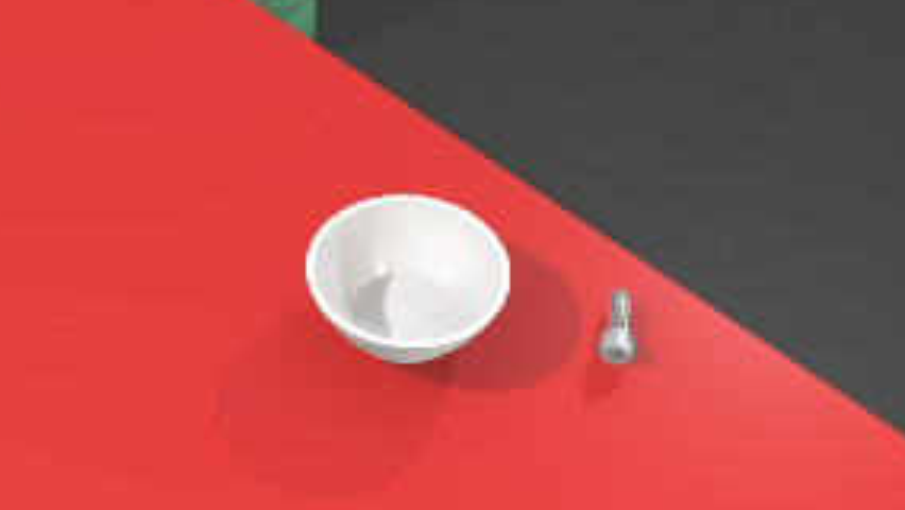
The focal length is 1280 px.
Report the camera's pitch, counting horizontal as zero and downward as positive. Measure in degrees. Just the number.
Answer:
47
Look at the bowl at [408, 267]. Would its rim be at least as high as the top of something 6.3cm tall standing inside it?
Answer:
Nope.
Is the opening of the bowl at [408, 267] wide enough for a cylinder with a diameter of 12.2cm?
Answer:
Nope.
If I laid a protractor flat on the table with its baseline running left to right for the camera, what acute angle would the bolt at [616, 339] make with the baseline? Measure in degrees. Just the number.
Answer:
82
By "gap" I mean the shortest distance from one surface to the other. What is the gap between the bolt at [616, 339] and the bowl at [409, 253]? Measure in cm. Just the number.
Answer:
5.2
